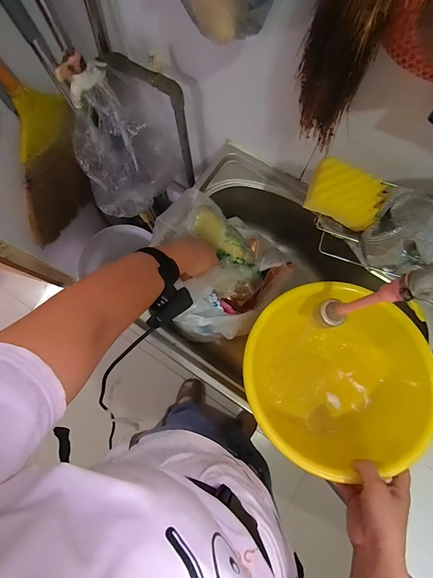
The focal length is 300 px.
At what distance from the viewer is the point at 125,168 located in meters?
0.64

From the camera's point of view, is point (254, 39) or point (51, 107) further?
point (51, 107)

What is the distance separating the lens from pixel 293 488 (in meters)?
1.21

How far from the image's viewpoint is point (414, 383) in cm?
44.5

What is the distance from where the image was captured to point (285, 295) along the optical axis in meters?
0.48

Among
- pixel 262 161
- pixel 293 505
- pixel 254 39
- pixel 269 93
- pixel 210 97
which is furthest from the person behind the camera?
pixel 293 505

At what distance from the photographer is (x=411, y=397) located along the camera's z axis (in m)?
0.44

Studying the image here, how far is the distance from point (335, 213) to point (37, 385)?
39.8cm

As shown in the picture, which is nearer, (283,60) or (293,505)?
(283,60)

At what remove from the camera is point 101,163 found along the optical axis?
0.67m

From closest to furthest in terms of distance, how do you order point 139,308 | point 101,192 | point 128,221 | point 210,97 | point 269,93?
1. point 139,308
2. point 269,93
3. point 210,97
4. point 101,192
5. point 128,221

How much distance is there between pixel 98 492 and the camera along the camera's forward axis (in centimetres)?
19.5

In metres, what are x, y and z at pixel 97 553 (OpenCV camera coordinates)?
(-0.068, 0.150, 0.170)

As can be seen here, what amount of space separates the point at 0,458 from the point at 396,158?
0.55m

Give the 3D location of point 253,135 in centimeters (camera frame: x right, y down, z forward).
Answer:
(7.1, -29.5, 57.5)

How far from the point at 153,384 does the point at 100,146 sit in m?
0.86

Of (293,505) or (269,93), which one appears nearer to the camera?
(269,93)

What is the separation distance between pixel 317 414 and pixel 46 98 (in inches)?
31.65

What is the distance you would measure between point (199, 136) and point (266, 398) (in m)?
0.58

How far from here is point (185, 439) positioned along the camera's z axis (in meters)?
0.45

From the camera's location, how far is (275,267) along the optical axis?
0.61m

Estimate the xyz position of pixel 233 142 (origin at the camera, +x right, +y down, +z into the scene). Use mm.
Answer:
(35, -306, 621)

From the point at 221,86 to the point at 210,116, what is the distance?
0.09m
